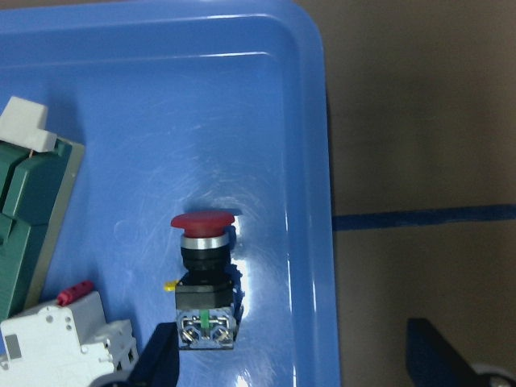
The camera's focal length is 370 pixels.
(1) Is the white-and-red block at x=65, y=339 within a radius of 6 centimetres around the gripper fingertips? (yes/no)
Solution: No.
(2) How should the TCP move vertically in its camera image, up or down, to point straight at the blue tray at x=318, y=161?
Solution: Up.
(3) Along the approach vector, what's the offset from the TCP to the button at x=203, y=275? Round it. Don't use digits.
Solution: Five centimetres.
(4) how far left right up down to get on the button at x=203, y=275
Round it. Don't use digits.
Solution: Left by four centimetres, up by one centimetre.
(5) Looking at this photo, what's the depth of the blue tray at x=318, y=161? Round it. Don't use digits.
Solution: Twenty-one centimetres.
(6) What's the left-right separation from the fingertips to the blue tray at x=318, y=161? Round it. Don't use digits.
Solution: Right by two centimetres.
